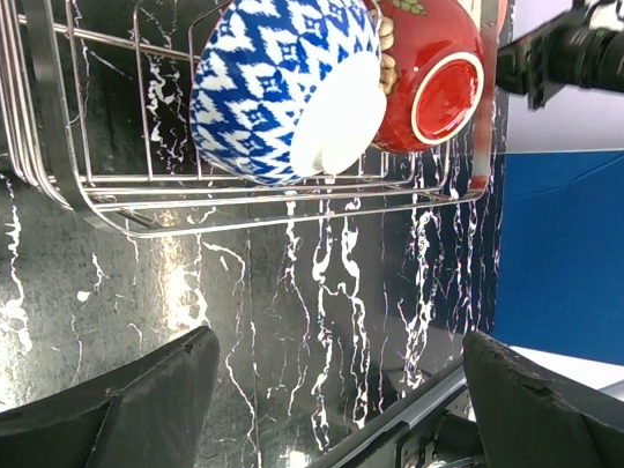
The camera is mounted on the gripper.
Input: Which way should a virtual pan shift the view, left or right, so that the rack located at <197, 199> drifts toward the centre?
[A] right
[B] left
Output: [B] left
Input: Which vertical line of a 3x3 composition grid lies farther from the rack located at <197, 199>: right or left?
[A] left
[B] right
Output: [B] right
